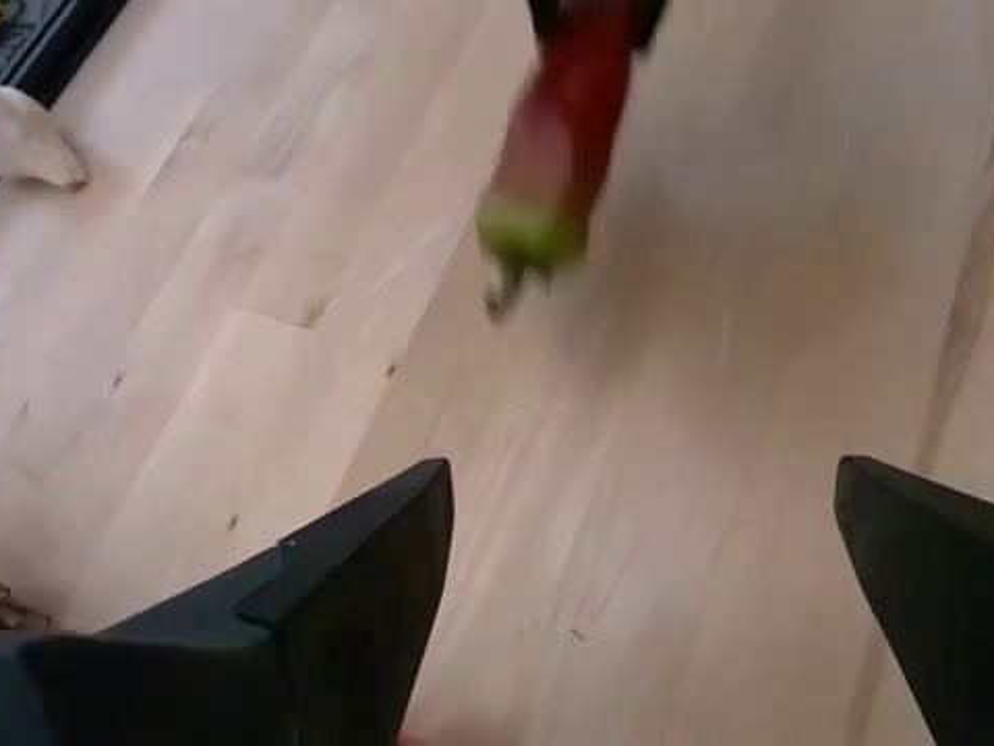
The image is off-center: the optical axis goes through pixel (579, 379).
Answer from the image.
If the gripper had to move its fingertip point to the white garlic, what x, y, z displacement in m along the camera axes (x right, y down, z forward) would that be? Answer: -0.304, -0.143, 0.231
Camera-frame coordinates of the red pepper (x right, y down, z forward), in m? Answer: -0.011, -0.052, 0.192
